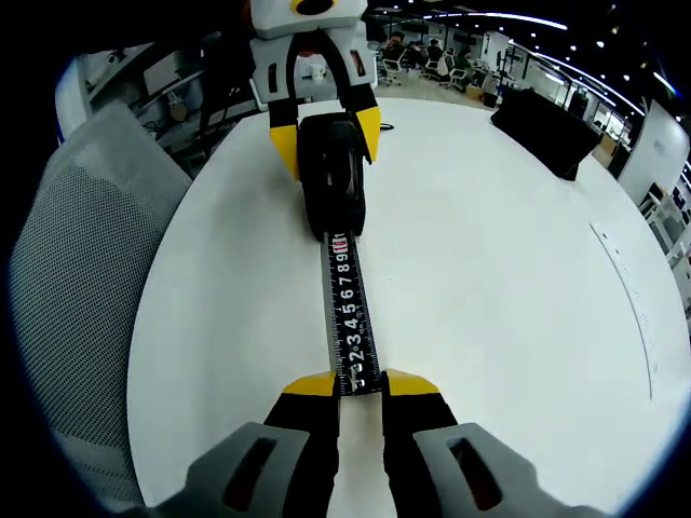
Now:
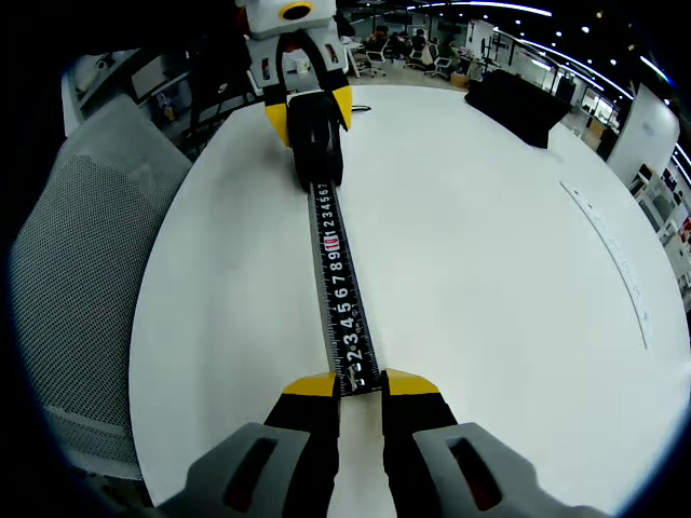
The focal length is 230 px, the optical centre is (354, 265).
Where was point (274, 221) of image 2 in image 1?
[281, 275]
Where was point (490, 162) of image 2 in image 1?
[523, 202]
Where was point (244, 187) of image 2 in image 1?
[247, 221]
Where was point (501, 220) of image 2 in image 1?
[535, 281]
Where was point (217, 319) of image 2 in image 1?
[218, 390]
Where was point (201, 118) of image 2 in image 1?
[210, 121]
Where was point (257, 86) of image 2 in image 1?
[261, 101]
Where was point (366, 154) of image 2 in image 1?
[389, 189]
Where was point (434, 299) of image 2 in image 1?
[460, 385]
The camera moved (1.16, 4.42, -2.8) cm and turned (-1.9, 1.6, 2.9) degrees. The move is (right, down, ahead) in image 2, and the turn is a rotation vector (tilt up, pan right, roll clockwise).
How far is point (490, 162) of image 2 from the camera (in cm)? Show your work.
Same point in image 1: (523, 202)
Lens distortion: too large to triangulate
Depth ≈ 24.6 cm
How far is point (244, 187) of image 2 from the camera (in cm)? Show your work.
Same point in image 1: (247, 221)
Lens distortion: too large to triangulate
Depth ≈ 22.8 cm
